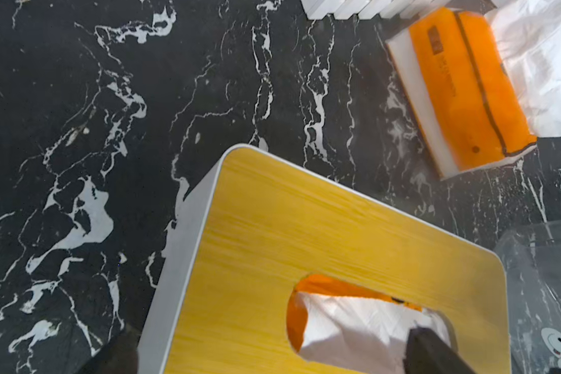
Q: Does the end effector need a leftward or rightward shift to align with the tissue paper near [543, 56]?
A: right
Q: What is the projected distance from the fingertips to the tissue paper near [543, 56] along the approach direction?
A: 255 mm
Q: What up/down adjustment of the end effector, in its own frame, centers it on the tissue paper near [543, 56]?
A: 22 mm up
